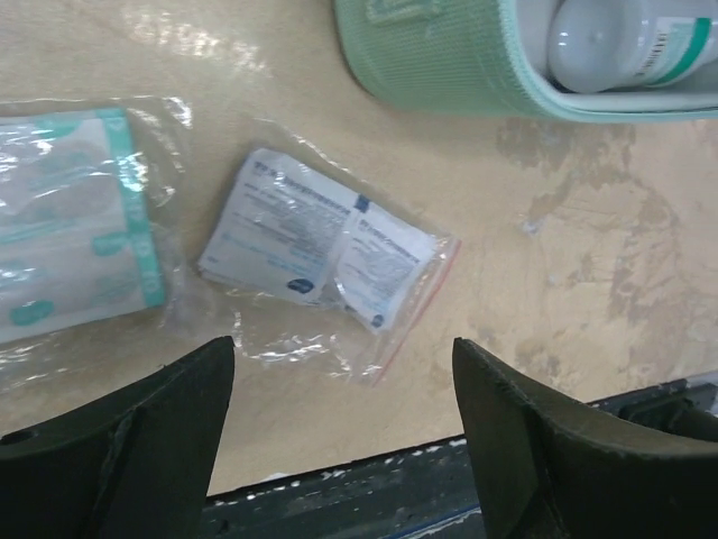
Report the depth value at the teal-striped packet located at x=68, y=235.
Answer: Somewhere near 137 mm.
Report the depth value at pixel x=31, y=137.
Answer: Somewhere near 125 mm.
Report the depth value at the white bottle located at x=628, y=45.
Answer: Somewhere near 178 mm.
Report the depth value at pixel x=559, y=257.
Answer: Somewhere near 279 mm.
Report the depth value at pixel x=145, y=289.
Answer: Somewhere near 153 mm.
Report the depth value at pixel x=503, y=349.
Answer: Somewhere near 280 mm.
